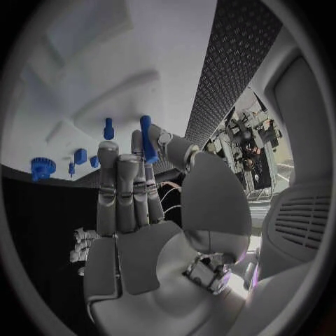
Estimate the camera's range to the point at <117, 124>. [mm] About 114 mm
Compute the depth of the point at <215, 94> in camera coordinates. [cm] About 12.5 cm
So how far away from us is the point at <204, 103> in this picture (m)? About 0.141 m
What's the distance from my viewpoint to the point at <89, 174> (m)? About 0.246 m
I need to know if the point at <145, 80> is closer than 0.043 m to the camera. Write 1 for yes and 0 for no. 0
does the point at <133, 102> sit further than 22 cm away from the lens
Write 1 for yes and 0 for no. 0
